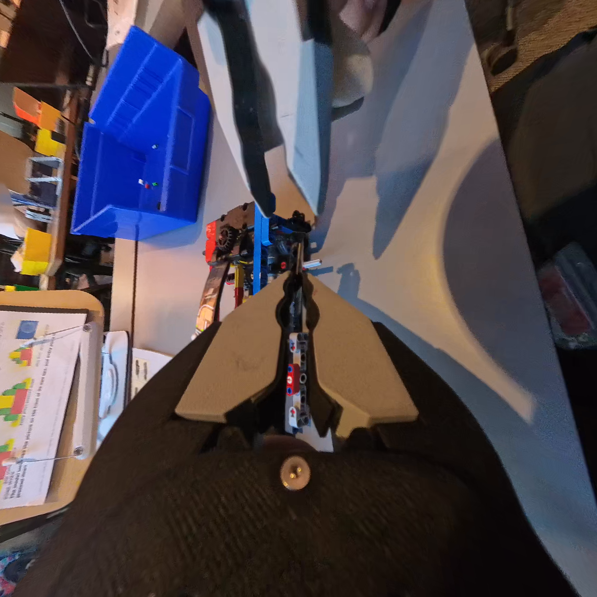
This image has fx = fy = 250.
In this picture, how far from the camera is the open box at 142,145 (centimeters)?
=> Estimated at 50.3 centimetres.
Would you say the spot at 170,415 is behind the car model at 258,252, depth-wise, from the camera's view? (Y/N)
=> N
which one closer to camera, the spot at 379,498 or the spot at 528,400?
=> The spot at 379,498 is closest.
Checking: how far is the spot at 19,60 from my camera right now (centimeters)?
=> I'd estimate 58.7 centimetres.
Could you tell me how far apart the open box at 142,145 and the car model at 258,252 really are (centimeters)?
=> About 50.5 centimetres.
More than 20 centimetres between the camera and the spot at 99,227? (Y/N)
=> Y
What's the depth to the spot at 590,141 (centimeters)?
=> It's roughly 18.3 centimetres from the lens.
